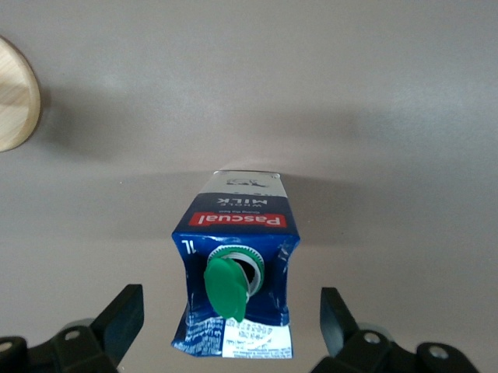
Input: The green cap at pixel <227, 287>: nearer than 9.8 mm to the end effector's fingertips? Write 1 for yes and 0 for no.
Output: 0
